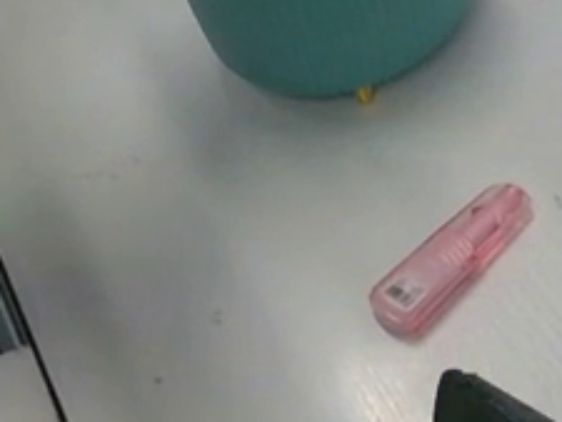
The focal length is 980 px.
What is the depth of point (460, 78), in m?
0.49
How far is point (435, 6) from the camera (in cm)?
45.8
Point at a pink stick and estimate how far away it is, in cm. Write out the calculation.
Pixel: (450, 258)
Opposite edges: (383, 328), (522, 188)
Span in the image = sqrt((522 - 383)**2 + (328 - 188)**2) = 197 px
Actual span ~ 8.8 cm
Depth = focal length * actual span / span in the image = 980 * 8.8 / 197 = 43.8 cm
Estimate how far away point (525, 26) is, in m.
0.49
